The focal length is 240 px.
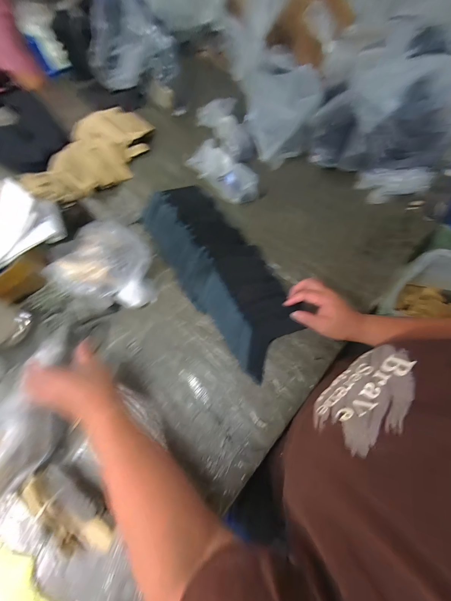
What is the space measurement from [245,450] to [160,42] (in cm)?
91.0

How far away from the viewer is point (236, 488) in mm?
348

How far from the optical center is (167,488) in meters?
0.281

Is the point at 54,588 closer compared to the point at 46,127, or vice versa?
the point at 54,588

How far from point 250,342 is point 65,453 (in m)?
0.354

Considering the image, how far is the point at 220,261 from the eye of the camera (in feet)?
1.554

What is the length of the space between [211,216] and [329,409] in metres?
0.425

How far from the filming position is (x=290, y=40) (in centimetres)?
56.2

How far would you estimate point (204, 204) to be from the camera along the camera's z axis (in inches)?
21.64

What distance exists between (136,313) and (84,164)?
17.12 inches

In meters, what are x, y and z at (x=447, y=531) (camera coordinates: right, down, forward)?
(0.138, 0.144, 0.149)

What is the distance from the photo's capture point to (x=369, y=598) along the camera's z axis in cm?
14.2

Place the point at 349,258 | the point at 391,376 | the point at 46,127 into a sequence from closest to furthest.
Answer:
the point at 391,376 < the point at 349,258 < the point at 46,127

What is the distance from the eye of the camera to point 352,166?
561mm

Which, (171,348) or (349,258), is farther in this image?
(349,258)

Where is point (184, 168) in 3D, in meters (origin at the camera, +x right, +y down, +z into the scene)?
(-0.099, -0.321, 0.582)

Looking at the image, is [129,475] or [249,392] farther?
[249,392]

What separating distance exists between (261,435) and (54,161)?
0.778 m

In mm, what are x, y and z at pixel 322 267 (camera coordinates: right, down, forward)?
(202, -69, 496)

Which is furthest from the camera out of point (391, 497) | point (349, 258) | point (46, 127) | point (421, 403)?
point (46, 127)

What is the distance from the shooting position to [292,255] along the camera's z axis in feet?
1.689

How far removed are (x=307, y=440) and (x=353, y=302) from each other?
297 millimetres

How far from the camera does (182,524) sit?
25.6 cm
